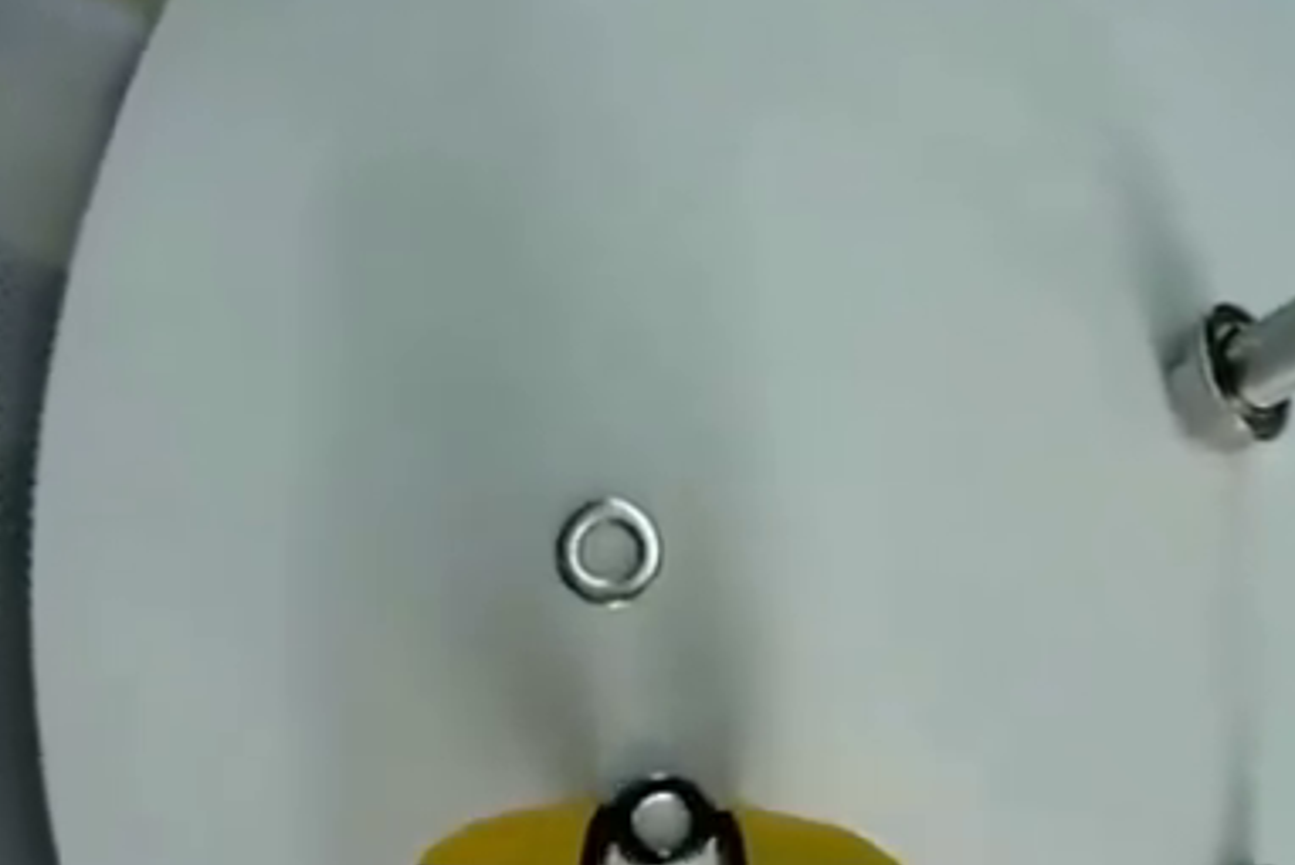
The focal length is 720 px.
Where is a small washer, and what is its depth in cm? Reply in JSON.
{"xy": [591, 585], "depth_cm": 12.6}
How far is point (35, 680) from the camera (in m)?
0.121
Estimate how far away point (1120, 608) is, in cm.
12.5
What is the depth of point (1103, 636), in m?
0.124
